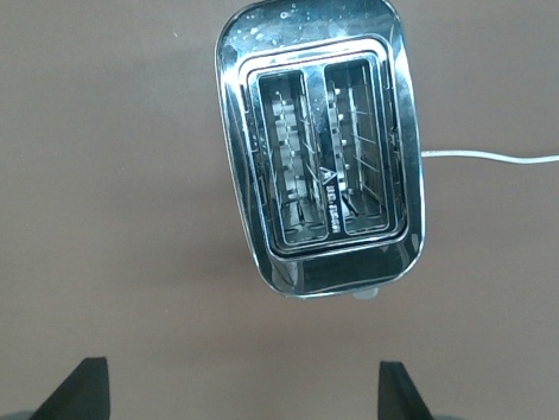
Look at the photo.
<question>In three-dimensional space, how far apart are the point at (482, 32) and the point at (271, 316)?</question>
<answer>Around 429 millimeters</answer>
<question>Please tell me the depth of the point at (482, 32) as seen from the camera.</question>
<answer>Around 527 millimeters</answer>
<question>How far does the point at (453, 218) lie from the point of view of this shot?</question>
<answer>Around 576 millimeters</answer>
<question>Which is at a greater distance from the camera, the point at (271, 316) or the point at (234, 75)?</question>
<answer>The point at (271, 316)</answer>
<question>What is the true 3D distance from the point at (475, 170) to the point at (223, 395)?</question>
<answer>Around 442 millimeters</answer>
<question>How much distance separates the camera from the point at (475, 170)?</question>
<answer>Around 562 millimeters</answer>
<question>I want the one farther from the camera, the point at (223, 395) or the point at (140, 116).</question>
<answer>The point at (223, 395)</answer>
